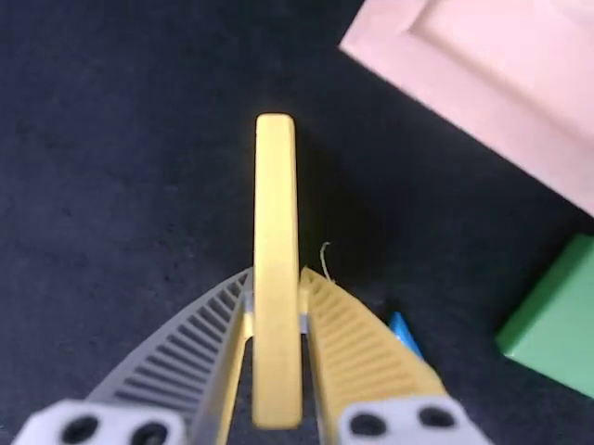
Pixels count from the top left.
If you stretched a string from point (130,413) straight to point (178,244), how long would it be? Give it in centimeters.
5.5 centimeters

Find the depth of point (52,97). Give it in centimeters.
11.1 centimeters

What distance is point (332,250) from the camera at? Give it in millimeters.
118 millimeters

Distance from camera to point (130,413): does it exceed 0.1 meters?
no

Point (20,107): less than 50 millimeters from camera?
no

